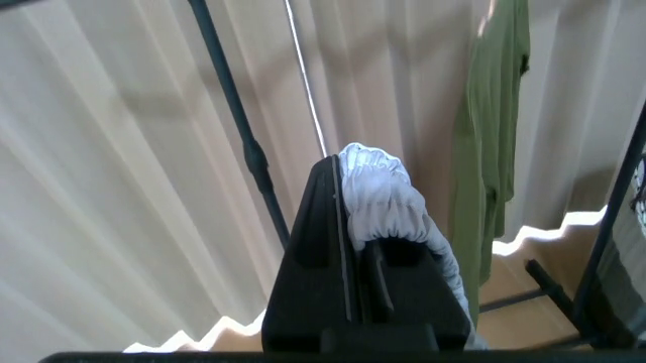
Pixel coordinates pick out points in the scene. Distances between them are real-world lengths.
point (x=223, y=20) → point (x=101, y=163) length: 16.6 inches
direct distance point (x=638, y=141)–point (x=52, y=160): 46.9 inches
depth of point (x=101, y=163): 28.8 inches
point (x=638, y=141)/point (x=553, y=29) farther from lens: point (x=553, y=29)
